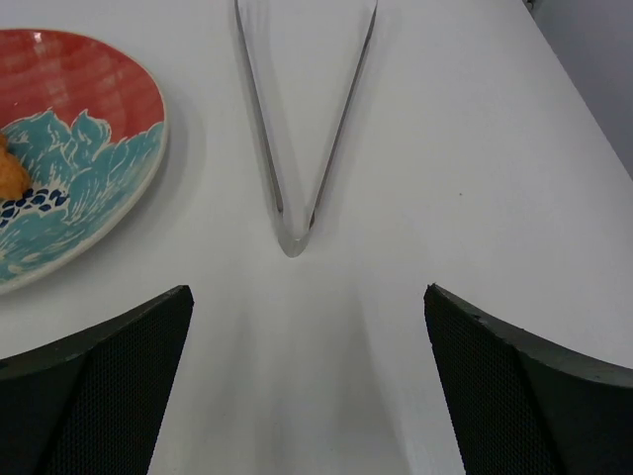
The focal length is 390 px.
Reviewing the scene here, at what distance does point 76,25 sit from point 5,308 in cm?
25.8

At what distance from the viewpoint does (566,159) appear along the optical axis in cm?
29.0

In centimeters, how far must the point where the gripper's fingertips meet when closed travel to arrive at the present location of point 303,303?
7.1

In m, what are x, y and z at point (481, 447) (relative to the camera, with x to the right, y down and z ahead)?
(0.044, 0.055, 0.103)

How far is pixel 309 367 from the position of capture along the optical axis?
7.92 inches

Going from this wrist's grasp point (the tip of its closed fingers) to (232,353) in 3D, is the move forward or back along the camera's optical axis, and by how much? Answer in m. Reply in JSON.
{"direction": "forward", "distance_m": 0.053}

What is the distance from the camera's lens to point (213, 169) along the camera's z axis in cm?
26.2

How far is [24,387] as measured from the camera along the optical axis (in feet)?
0.209

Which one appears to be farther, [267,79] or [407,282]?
[267,79]

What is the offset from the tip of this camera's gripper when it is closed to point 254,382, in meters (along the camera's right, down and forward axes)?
(-0.028, 0.051, 0.046)

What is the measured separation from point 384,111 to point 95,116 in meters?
0.209

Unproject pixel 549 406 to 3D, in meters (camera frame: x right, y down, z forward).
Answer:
(0.045, 0.032, 0.073)

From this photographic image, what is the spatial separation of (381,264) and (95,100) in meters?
0.227

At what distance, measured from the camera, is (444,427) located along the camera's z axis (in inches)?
7.50

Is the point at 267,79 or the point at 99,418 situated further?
the point at 267,79

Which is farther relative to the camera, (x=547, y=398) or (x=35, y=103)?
(x=35, y=103)

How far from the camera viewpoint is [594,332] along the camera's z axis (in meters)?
0.221

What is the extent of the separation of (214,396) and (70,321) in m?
0.088

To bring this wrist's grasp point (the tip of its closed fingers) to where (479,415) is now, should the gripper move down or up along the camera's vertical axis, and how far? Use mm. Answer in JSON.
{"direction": "down", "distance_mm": 27}

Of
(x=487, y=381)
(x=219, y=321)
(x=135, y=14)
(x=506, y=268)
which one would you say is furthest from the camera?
(x=135, y=14)

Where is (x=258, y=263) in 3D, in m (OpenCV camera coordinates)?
(-0.034, 0.013, 0.229)

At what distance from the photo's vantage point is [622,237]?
0.257 m

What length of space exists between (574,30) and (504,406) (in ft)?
1.392

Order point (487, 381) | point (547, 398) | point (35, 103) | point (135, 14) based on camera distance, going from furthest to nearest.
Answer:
1. point (135, 14)
2. point (35, 103)
3. point (487, 381)
4. point (547, 398)

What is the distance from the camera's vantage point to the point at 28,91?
0.889 ft

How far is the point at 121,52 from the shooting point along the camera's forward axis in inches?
10.76

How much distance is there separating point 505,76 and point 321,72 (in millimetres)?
162
